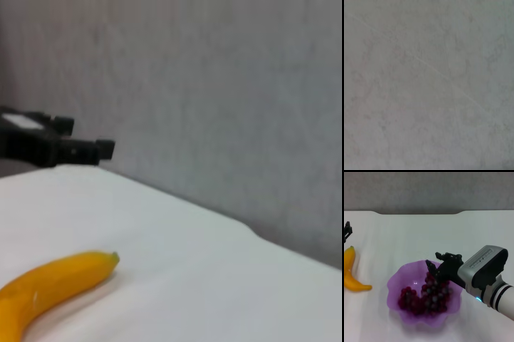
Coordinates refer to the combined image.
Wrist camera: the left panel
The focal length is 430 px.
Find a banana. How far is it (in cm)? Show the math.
Pixel: (36, 288)
Edges: (27, 271), (53, 306)
Size in pixels = sqrt((53 - 27)**2 + (306 - 271)**2) = 44 px
Actual size ~ 4.2 cm
Depth = focal length * actual size / size in pixels = 430 * 4.2 / 44 = 41.0 cm
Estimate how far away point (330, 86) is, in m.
0.54
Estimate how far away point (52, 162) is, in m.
0.33
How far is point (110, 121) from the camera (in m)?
0.83
